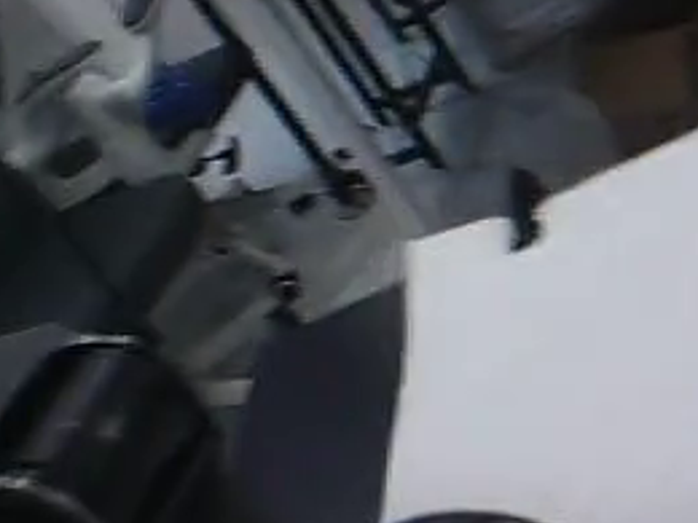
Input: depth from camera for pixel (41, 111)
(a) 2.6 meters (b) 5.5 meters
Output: (a)
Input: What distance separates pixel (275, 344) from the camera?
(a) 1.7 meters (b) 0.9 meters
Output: (b)
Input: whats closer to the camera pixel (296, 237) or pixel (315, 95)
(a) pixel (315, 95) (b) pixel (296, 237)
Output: (a)
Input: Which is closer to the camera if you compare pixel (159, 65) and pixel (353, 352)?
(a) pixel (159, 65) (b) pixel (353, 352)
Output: (b)
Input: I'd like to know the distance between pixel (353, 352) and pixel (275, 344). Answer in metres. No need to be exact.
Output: 0.1 meters
